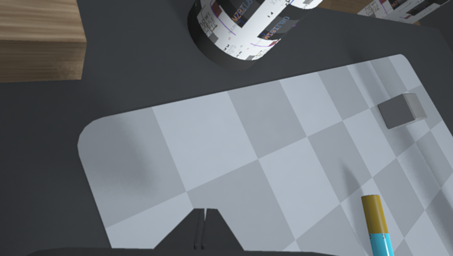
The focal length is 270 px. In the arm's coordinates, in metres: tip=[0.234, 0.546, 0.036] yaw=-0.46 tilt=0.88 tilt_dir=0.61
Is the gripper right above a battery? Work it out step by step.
Battery: at (376, 225)
Where the gripper would land if it went straight down: (189, 225)
Offset right in the picture: about 0.154 m
Offset up in the picture: about 0.009 m
Picture right, in the arm's axes = (cos(yaw), sin(yaw)) = (cos(-0.46), sin(-0.46)) = (0.896, -0.444)
Picture up, in the arm's axes = (-sin(yaw), cos(yaw)) = (0.444, 0.896)
Move = offset right * picture right + offset up * picture up = 0.154 * (0.896, -0.444) + 0.009 * (0.444, 0.896) = (0.142, -0.060) m
New position = tip + move = (0.234, 0.546) + (0.142, -0.060) = (0.376, 0.486) m
Distance to move = sqrt(0.142^2 + (-0.060)^2) = 0.154 m
Lined up (within 0.02 m)? 0.154 >= 0.02, so no
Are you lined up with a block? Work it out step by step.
Block: at (401, 110)
Where the gripper would land if it went straight down: (189, 225)
Offset right in the picture: about 0.223 m
Offset up in the picture: about 0.128 m
Picture right, in the arm's axes = (cos(yaw), sin(yaw)) = (cos(-0.46), sin(-0.46)) = (0.896, -0.444)
Picture up, in the arm's axes = (-sin(yaw), cos(yaw)) = (0.444, 0.896)
Move = offset right * picture right + offset up * picture up = 0.223 * (0.896, -0.444) + 0.128 * (0.444, 0.896) = (0.257, 0.016) m
New position = tip + move = (0.234, 0.546) + (0.257, 0.016) = (0.491, 0.562) m
Distance to move = sqrt(0.257^2 + 0.016^2) = 0.257 m
Lined up (within 0.02 m)? 0.257 >= 0.02, so no
